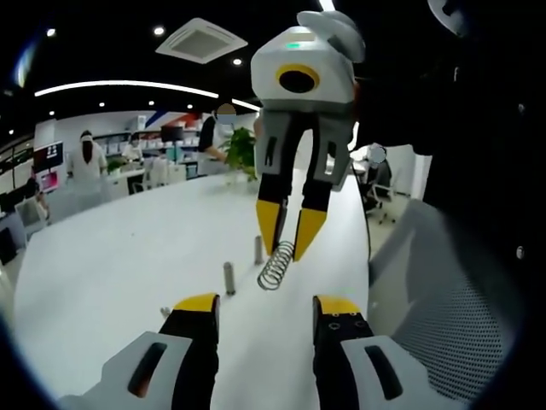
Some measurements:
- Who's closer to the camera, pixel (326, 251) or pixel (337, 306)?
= pixel (337, 306)
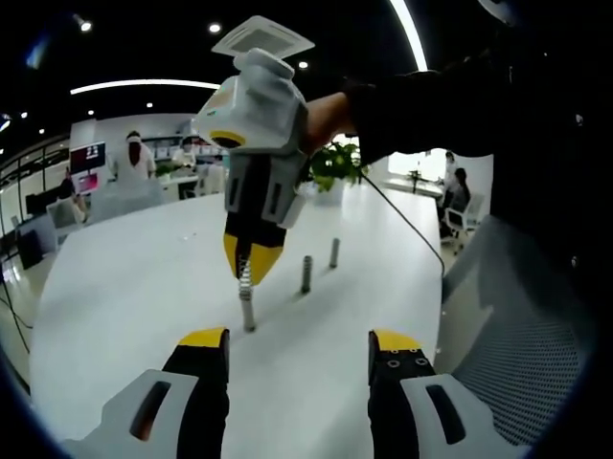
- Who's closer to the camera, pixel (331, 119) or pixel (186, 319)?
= pixel (331, 119)
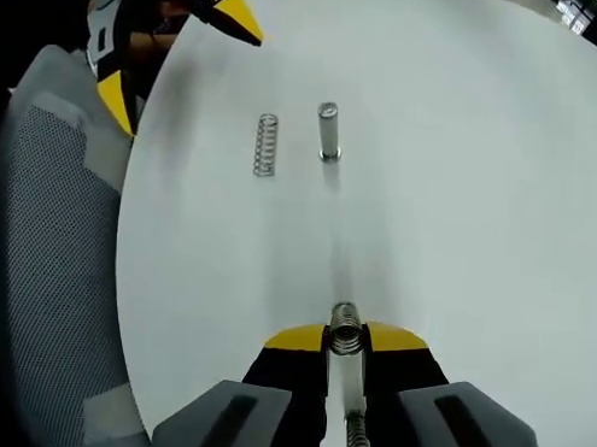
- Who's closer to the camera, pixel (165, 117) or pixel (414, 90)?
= pixel (414, 90)
